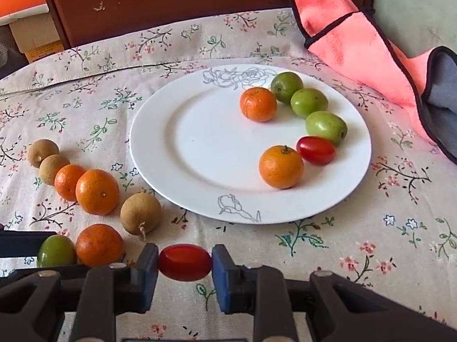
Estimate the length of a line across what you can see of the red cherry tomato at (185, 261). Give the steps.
Real size: about 1.6 cm
Edges: (185, 243), (185, 281)
Size in pixels = 281 - 243 = 38 px
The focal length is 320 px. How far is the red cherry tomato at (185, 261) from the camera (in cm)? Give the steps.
Distance from the camera = focal length * real size / size in pixels = 320 * 1.6 / 38 = 13.5 cm
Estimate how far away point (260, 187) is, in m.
0.228
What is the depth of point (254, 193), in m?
0.222
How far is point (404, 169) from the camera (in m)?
0.223
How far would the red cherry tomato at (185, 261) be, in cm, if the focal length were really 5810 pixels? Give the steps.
Distance from the camera = focal length * real size / size in pixels = 5810 * 1.6 / 38 = 244.6 cm
